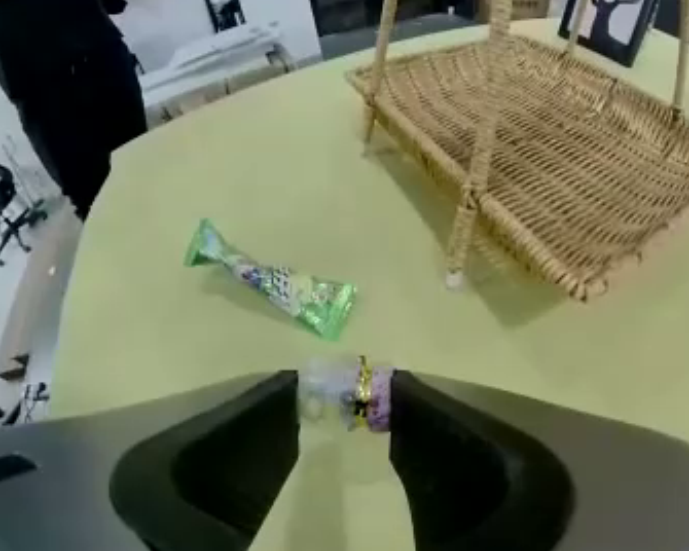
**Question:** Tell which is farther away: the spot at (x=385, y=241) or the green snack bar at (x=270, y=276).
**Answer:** the spot at (x=385, y=241)

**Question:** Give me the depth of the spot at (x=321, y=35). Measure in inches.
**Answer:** around 101.9 in

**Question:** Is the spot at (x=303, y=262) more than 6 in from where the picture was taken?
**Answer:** yep

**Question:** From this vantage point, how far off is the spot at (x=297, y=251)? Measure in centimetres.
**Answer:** around 20.8 cm

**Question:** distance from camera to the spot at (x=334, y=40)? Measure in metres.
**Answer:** around 2.505 m

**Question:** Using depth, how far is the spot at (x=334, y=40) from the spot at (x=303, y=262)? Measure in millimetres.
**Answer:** around 3239 mm

